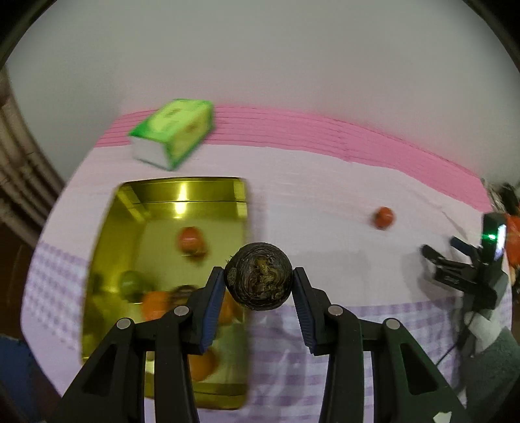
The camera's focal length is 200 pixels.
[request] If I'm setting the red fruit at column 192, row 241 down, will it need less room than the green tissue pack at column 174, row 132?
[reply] Yes
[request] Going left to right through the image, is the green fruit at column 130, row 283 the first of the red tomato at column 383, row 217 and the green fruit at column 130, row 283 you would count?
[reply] Yes
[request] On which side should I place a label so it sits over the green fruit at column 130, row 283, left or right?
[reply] Left
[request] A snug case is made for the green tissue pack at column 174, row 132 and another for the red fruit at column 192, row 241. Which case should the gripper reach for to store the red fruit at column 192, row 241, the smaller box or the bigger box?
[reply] The smaller box
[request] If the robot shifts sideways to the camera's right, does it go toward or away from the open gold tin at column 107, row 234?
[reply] Away from
